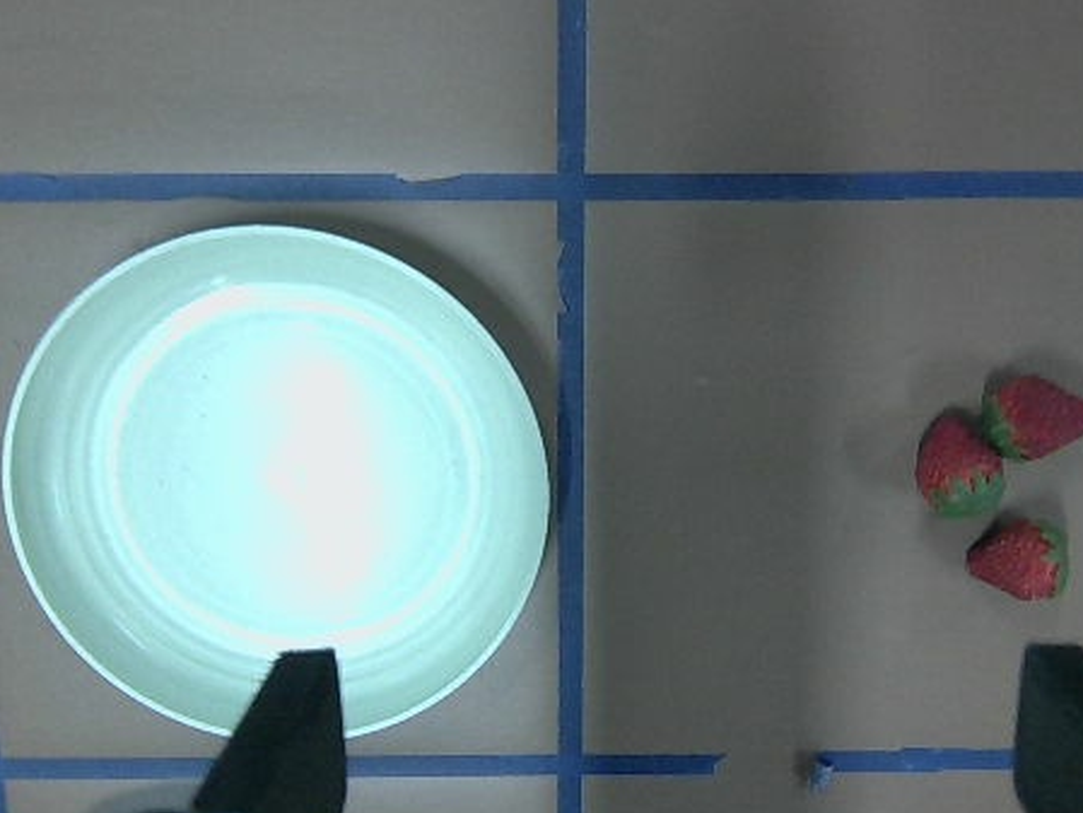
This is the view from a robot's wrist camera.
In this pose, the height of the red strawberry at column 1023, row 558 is 3 cm.
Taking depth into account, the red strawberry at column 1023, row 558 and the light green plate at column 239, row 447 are 30 cm apart.
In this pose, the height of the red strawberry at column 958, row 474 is 3 cm.
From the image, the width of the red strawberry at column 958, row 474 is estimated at 3 cm.
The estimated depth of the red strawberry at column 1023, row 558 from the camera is 42 cm.
